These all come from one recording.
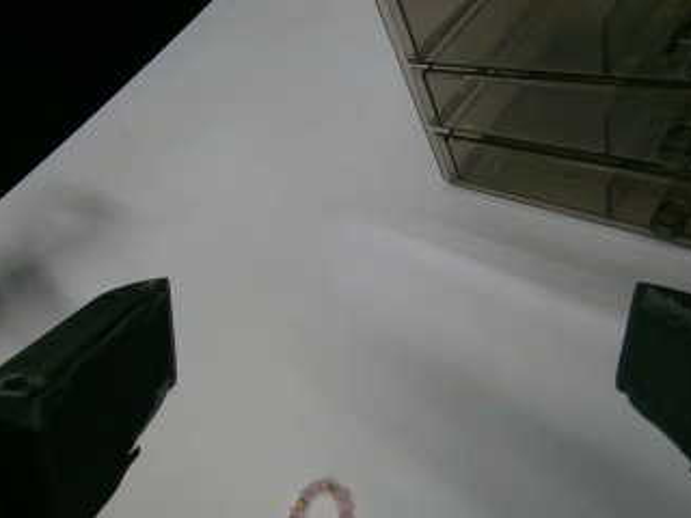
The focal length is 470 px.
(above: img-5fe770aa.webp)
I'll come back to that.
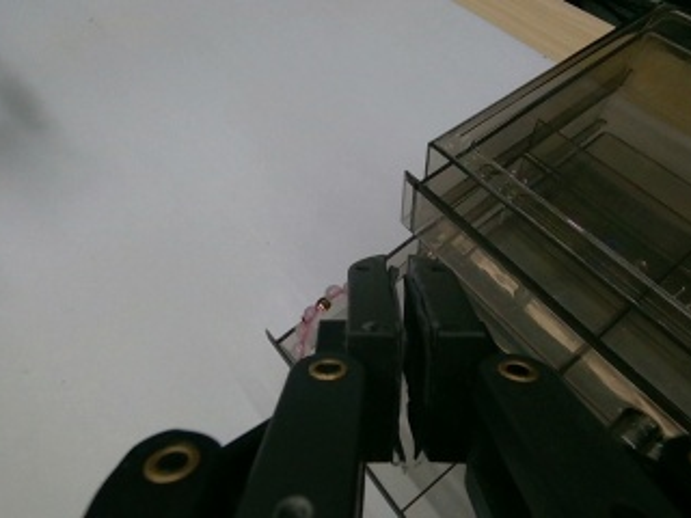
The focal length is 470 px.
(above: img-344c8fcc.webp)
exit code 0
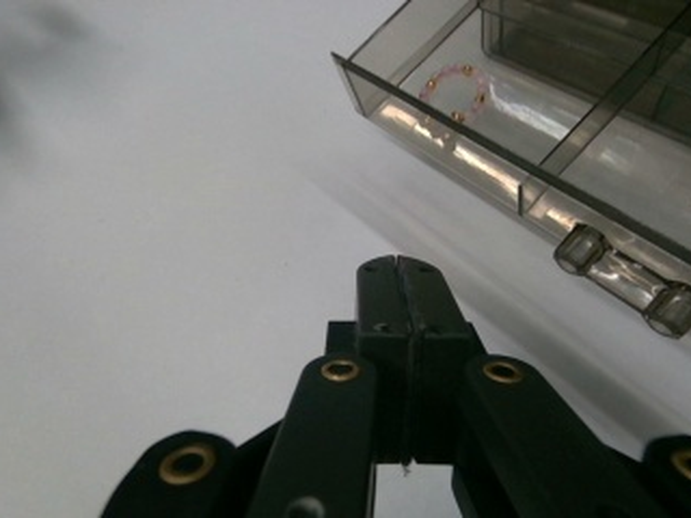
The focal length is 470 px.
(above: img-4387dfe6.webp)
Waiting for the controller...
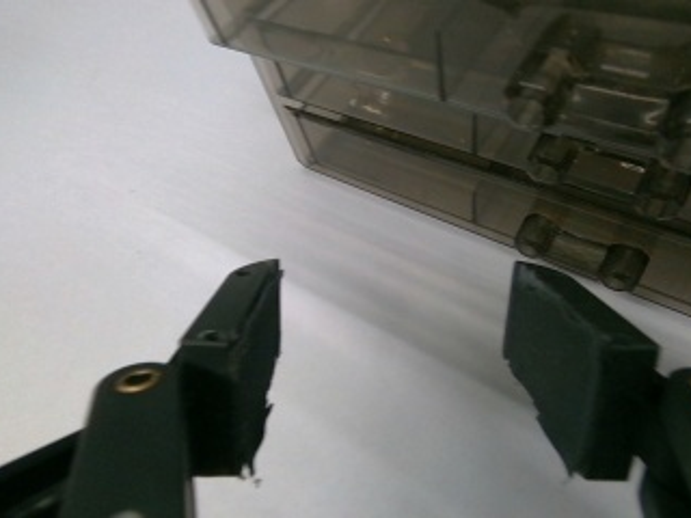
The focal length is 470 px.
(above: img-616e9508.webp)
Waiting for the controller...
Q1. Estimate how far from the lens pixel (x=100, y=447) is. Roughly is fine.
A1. Approx. 6 cm

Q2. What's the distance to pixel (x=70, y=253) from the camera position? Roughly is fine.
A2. Approx. 22 cm

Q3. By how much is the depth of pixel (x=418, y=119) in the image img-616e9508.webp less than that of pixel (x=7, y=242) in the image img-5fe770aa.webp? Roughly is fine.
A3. 32 cm

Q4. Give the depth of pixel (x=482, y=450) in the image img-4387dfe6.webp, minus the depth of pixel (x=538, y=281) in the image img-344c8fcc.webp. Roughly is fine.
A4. -9 cm

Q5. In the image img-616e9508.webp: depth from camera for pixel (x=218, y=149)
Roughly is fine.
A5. Approx. 22 cm

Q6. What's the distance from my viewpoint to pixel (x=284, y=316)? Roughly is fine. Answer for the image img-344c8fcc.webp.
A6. Approx. 25 cm

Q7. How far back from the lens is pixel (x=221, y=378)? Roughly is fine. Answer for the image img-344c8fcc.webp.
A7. Approx. 23 cm

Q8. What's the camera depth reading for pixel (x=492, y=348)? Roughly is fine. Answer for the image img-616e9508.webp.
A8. Approx. 15 cm

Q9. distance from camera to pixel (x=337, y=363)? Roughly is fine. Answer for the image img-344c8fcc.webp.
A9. Approx. 7 cm

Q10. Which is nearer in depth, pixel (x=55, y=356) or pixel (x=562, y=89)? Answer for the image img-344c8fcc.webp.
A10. Pixel (x=562, y=89)

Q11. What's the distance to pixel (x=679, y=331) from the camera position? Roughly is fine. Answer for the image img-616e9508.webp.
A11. Approx. 14 cm

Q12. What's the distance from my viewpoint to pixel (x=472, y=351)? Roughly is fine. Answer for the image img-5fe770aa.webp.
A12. Approx. 19 cm

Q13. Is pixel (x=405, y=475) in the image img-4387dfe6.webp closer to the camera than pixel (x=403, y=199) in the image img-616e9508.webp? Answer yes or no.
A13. Yes

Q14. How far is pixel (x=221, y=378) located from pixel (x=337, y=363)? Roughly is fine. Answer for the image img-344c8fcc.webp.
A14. Approx. 18 cm

